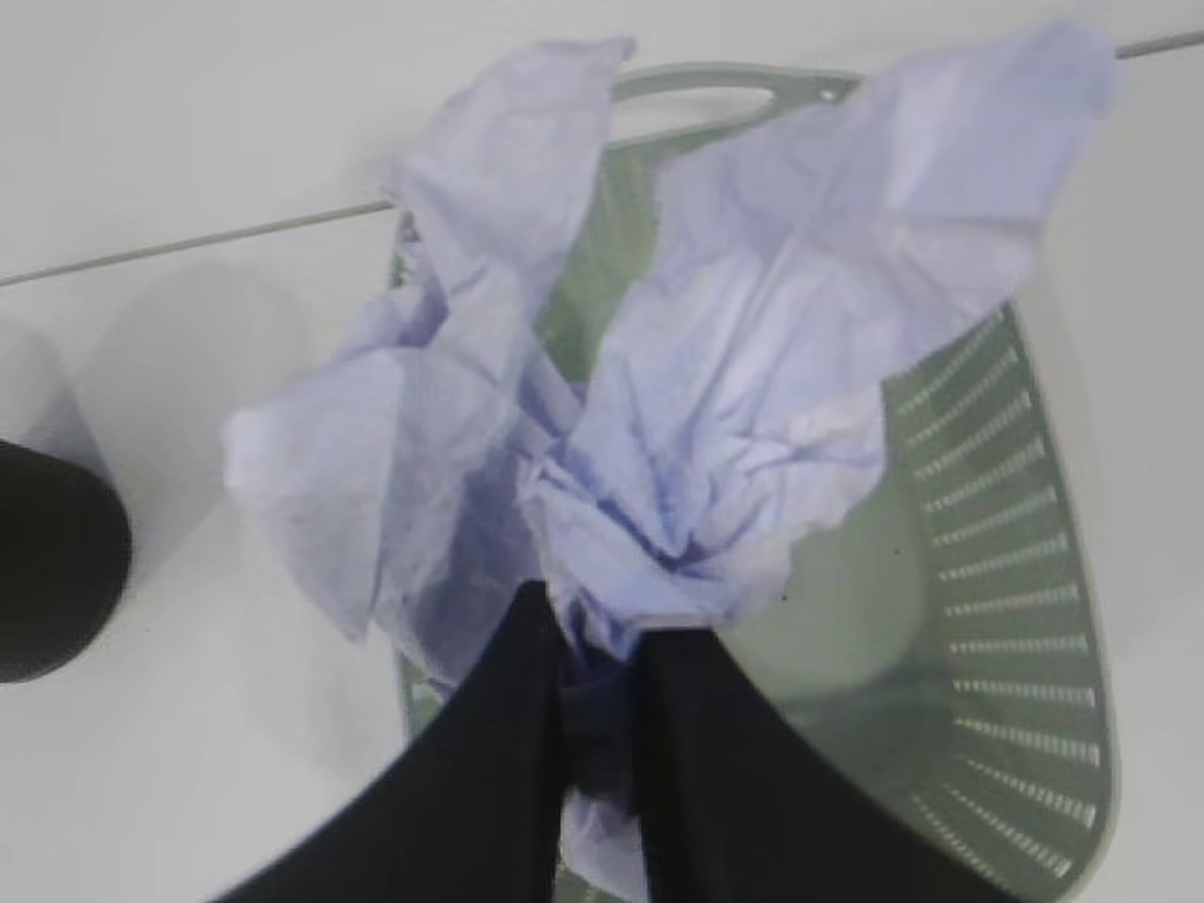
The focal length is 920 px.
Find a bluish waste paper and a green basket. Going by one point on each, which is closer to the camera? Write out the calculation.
Bluish waste paper: pixel (433, 471), depth ≈ 11.6 cm
Green basket: pixel (926, 649), depth ≈ 28.1 cm
Depths: 11.6 < 28.1
Closer to the camera: bluish waste paper
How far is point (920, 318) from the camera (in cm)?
10.1
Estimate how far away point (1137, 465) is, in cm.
29.2
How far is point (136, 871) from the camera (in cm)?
30.0
